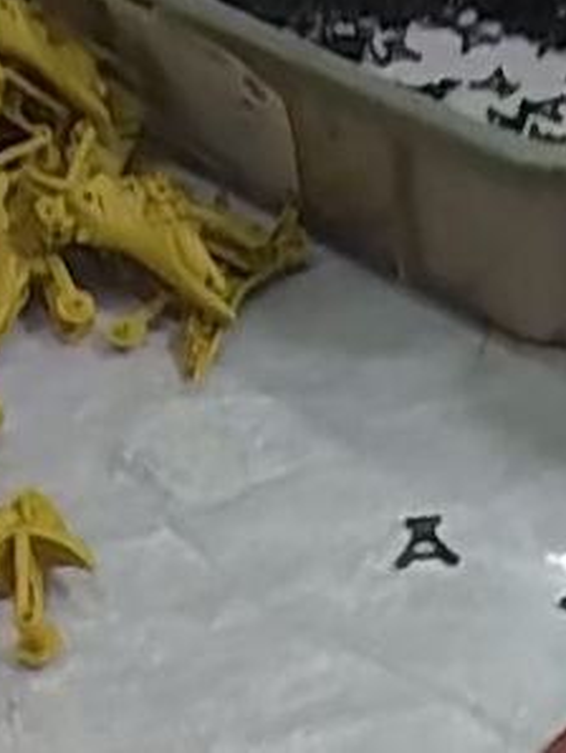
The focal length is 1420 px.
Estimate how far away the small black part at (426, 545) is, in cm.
47.7
